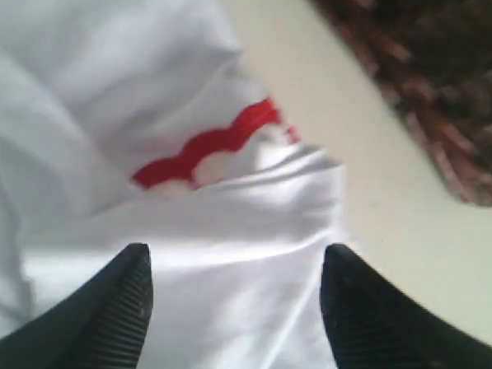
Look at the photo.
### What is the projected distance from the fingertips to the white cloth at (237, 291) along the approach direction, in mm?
Still 78 millimeters.

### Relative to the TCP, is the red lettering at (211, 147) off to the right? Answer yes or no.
No

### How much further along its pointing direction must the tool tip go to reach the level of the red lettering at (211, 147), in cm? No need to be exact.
10 centimeters in the pointing direction.

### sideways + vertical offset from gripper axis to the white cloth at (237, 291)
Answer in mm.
You'd move 1 millimeter to the right and 67 millimeters down.

